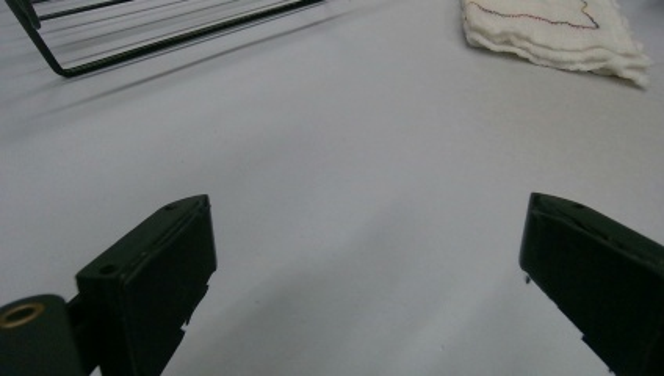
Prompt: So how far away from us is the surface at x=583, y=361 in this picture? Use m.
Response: 0.132 meters

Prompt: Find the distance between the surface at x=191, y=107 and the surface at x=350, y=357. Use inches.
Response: 6.0 inches

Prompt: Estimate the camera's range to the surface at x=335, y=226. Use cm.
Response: 15.6 centimeters

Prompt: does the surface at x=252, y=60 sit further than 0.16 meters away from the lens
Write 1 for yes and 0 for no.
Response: 1

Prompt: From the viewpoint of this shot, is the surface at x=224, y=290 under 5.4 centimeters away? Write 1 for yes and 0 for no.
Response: 0

